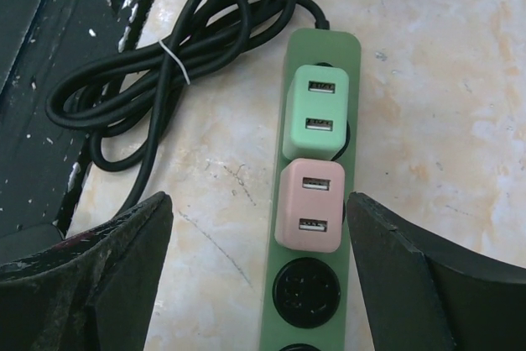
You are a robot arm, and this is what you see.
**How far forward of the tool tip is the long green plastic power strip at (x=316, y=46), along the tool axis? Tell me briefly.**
It's 11.2 cm.

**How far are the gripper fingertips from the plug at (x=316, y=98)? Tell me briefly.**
5.4 cm.

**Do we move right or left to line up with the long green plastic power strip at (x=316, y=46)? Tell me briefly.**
For the long green plastic power strip at (x=316, y=46), it's right.

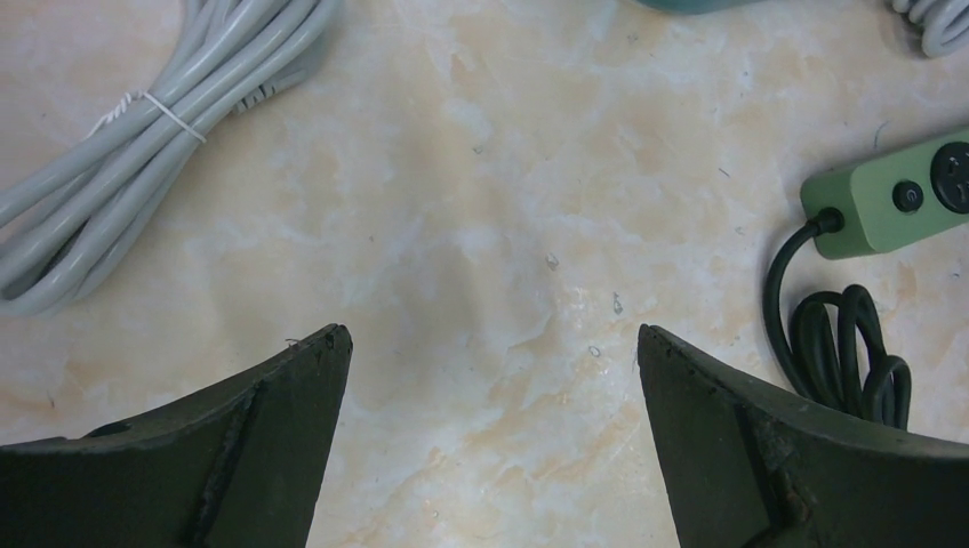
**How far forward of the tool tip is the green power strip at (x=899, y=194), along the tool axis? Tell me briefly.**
It's 10.1 cm.

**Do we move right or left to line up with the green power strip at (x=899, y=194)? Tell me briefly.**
For the green power strip at (x=899, y=194), it's right.

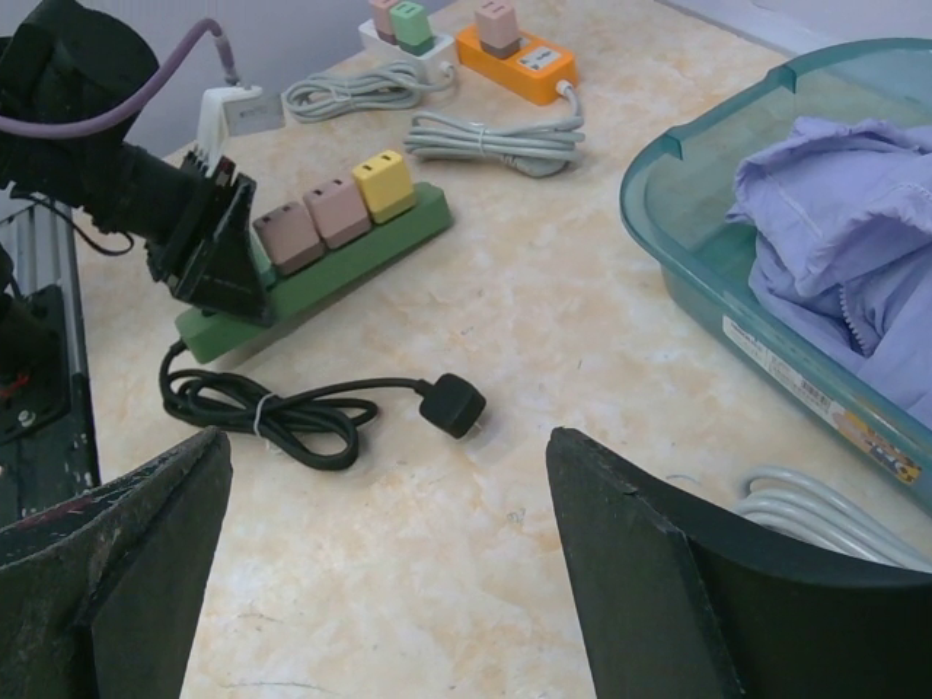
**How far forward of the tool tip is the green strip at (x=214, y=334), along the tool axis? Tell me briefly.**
It's 24.9 cm.

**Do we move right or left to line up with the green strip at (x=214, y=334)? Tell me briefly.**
For the green strip at (x=214, y=334), it's left.

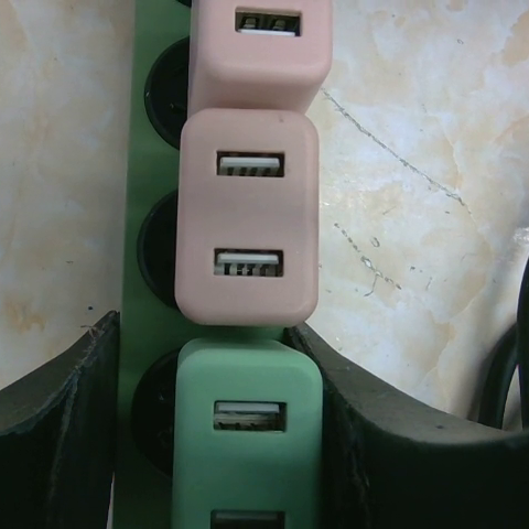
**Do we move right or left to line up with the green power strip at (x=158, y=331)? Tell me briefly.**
For the green power strip at (x=158, y=331), it's left.

